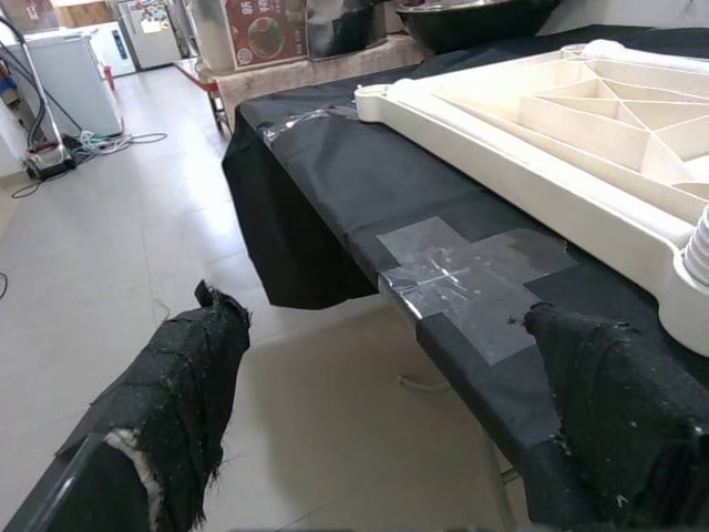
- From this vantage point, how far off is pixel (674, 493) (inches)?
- In camera coordinates, pixel (674, 493) has a depth of 2.4 inches.
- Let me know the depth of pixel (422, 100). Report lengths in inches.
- Along the camera's viewing axis, pixel (422, 100) is 21.1 inches out.
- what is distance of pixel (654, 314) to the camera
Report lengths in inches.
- Along the camera's viewing axis, pixel (654, 314) is 10.0 inches out.
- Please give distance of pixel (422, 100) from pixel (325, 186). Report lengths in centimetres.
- The segment joining pixel (422, 100) and pixel (325, 186) has a length of 17.7 centimetres.
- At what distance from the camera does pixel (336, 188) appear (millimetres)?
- The estimated depth of pixel (336, 188) from the camera is 457 millimetres.
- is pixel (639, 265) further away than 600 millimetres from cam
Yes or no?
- No
